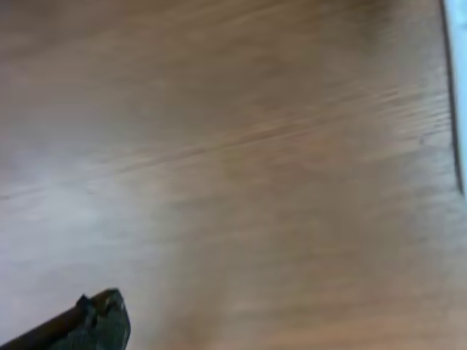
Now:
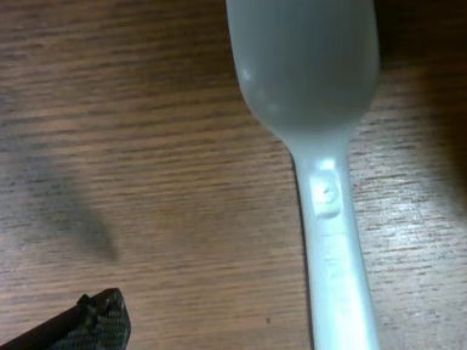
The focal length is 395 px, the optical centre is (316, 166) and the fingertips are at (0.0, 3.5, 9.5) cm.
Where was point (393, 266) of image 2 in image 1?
out of view
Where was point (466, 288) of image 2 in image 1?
out of view
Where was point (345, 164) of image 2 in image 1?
out of view
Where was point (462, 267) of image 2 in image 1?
out of view
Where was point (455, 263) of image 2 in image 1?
out of view
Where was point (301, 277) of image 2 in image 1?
[448, 97]
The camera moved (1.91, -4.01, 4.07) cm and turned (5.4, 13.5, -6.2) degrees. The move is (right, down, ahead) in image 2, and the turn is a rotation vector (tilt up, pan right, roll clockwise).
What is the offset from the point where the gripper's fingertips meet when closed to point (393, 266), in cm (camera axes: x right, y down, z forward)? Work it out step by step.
Match in image 1: out of view, so can't triangulate
Depth by eye ≈ 11.5 cm
Right of the camera = (x - centre x) · depth / focal length = (393 - 316) · 11.5 / 395 = 2.2 cm
Down from the camera = (y - centre y) · depth / focal length = (266 - 166) · 11.5 / 395 = 2.9 cm
From the fingertips = (right, down, depth) - fingertips = (2.2, 2.9, 11.5) - (0.0, 3.5, 9.5) = (2.2, -0.6, 2.0) cm
Would the fingertips close on that exact spot? no
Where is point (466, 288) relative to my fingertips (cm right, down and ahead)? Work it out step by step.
Match in image 1: out of view, so can't triangulate
Depth by eye ≈ 12.1 cm
Right of the camera = (x - centre x) · depth / focal length = (466 - 316) · 12.1 / 395 = 4.6 cm
Down from the camera = (y - centre y) · depth / focal length = (288 - 166) · 12.1 / 395 = 3.7 cm
From the fingertips = (right, down, depth) - fingertips = (4.6, 3.7, 12.1) - (0.0, 3.5, 9.5) = (4.6, 0.2, 2.6) cm
Would the fingertips close on that exact spot? no
